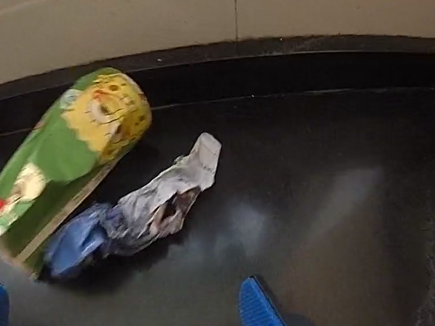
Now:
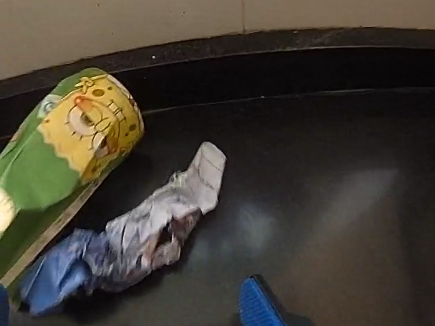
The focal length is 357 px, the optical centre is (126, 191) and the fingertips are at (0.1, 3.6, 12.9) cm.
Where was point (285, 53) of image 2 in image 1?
[271, 57]
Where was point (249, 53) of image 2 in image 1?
[241, 57]
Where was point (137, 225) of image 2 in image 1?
[147, 199]
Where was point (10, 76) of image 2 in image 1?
[29, 74]
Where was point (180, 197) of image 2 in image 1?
[182, 177]
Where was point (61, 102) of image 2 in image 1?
[82, 95]
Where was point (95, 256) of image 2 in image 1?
[112, 222]
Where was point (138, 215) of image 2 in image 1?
[147, 191]
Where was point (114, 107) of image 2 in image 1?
[127, 99]
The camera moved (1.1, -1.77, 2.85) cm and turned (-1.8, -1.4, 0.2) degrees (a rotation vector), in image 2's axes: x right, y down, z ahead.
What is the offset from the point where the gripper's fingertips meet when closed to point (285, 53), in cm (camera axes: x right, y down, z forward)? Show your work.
Match in image 1: (271, 57)
Lens distortion: large, but it has little effect on this depth
Without the rotation = (271, 57) rotated by (1.8, 1.4, -0.2) degrees = (283, 42)
Parallax in y = 42 − 53 = -11 px
Pixels from centre = 42 − 191 = -149 px
Depth = (focal length × move down − pixels from centre × move ahead) ÷ parallax = (357 × (-1.77) − (-149) × 2.85) ÷ (-11) = (-631.89 − (-424.65)) ÷ (-11) = -207.24 ÷ (-11) = 18.8 cm
Right of the camera ≈ 9.6 cm
Down from the camera ≈ -8.4 cm
From the fingertips = (right, down, depth) − fingertips = (9.6, -8.4, 18.8) − (0.1, 3.6, 12.9) = (9.5, -12.0, 5.9) cm
Would closing now pinch that exact spot? no
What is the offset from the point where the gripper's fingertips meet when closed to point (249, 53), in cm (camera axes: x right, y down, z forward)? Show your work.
Match in image 1: (241, 57)
Lens distortion: large, but it has little effect on this depth
Without the rotation = (241, 57) rotated by (1.8, 1.4, -0.2) degrees = (252, 42)
Parallax in y = 42 − 53 = -11 px
Pixels from centre = 42 − 191 = -149 px
Depth = (focal length × move down − pixels from centre × move ahead) ÷ parallax = (357 × (-1.77) − (-149) × 2.85) ÷ (-11) = (-631.89 − (-424.65)) ÷ (-11) = -207.24 ÷ (-11) = 18.8 cm
Right of the camera ≈ 7.1 cm
Down from the camera ≈ -8.1 cm
From the fingertips = (right, down, depth) − fingertips = (7.1, -8.1, 18.8) − (0.1, 3.6, 12.9) = (7.0, -11.7, 5.9) cm
Would closing now pinch that exact spot? no
